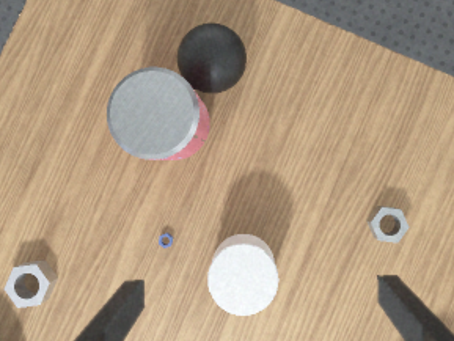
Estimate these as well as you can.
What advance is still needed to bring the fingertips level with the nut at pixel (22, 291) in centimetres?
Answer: 29
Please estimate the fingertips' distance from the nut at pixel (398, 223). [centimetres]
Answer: 33
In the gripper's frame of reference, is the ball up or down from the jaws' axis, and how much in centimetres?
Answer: 11 up
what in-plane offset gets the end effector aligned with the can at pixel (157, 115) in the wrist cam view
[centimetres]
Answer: 8 to the left, 6 up
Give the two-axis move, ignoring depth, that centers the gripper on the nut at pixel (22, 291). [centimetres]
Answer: 23 to the left, 11 down
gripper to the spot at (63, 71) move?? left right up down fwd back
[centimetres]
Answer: 20 to the left, 11 up, 32 forward
